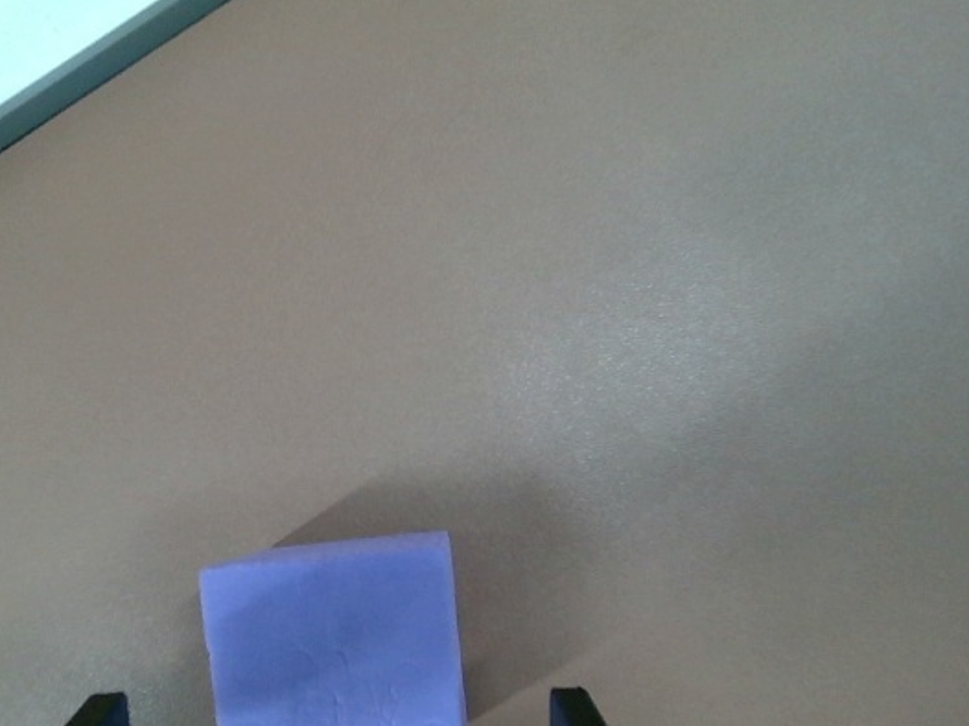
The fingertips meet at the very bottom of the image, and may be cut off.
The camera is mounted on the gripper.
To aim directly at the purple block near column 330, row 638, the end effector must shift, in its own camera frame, up.
